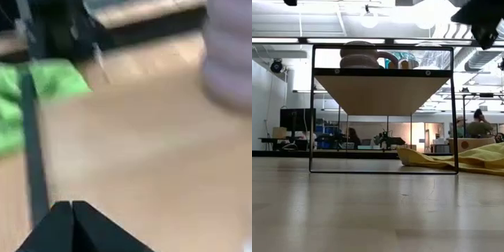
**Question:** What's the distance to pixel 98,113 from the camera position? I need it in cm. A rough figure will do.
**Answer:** 30 cm

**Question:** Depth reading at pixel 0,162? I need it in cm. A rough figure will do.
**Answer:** 48 cm

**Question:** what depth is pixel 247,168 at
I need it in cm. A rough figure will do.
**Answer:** 24 cm

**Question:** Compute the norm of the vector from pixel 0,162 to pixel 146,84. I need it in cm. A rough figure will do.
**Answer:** 25 cm

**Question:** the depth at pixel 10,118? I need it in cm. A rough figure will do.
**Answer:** 51 cm

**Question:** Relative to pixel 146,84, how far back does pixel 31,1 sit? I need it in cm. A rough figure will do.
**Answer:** 25 cm

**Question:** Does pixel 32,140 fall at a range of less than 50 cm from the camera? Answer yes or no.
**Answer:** yes

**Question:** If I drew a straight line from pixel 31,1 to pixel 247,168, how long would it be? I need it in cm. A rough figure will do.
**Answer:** 45 cm

